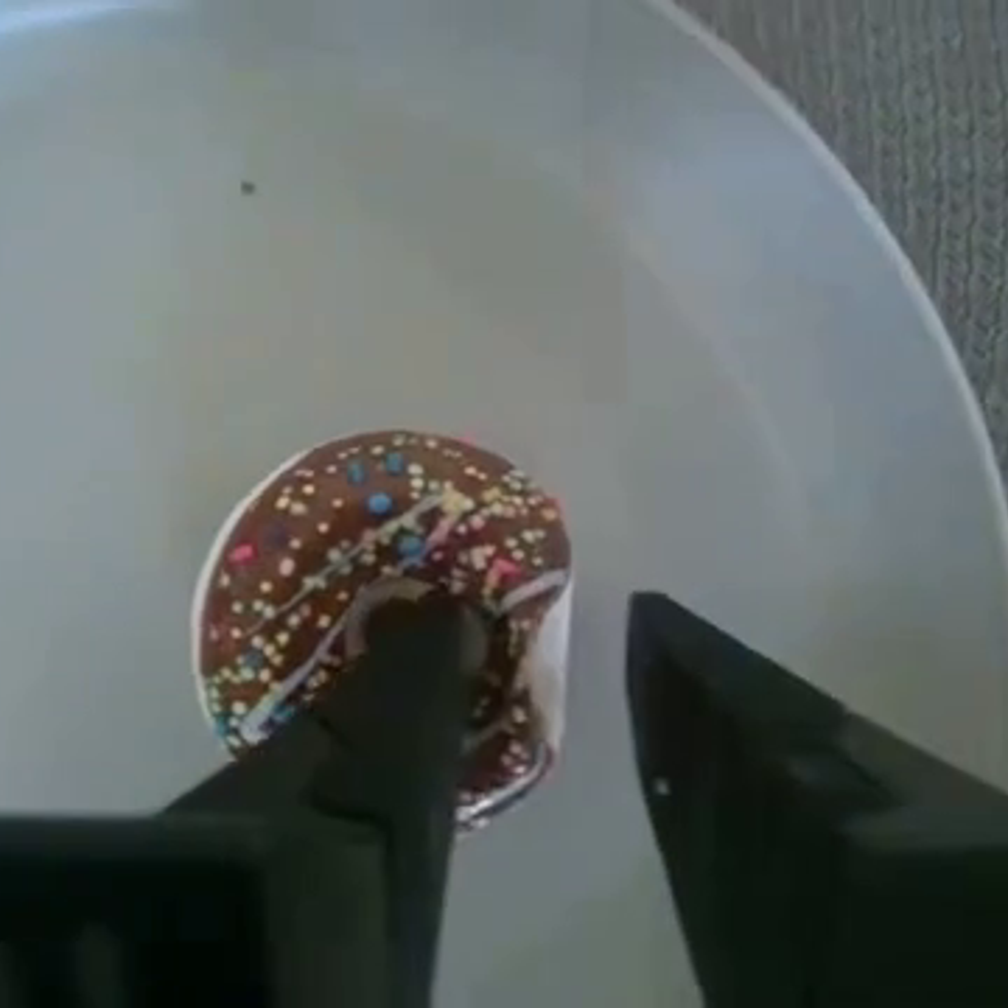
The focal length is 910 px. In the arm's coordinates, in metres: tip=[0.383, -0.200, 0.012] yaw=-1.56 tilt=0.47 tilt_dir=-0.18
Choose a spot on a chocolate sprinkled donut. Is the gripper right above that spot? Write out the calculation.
Chocolate sprinkled donut: pixel (320, 541)
Where the gripper would land: (535, 656)
Error right in the picture: about -0.026 m
Error up in the picture: about 0.012 m
Picture right, in the arm's axes = (cos(yaw), sin(yaw)) = (cos(-1.56), sin(-1.56)) = (0.011, -1.000)
Picture up, in the arm's axes = (-sin(yaw), cos(yaw)) = (1.000, 0.011)
Move = error right * picture right + error up * picture up = -0.026 * (0.011, -1.000) + 0.012 * (1.000, 0.011) = (0.012, 0.026) m
New position = tip + move = (0.383, -0.200) + (0.012, 0.026) = (0.395, -0.174) m
Distance to move = sqrt(0.012^2 + 0.026^2) = 0.029 m
Lined up (within 0.02 m)? 0.029 >= 0.02, so no
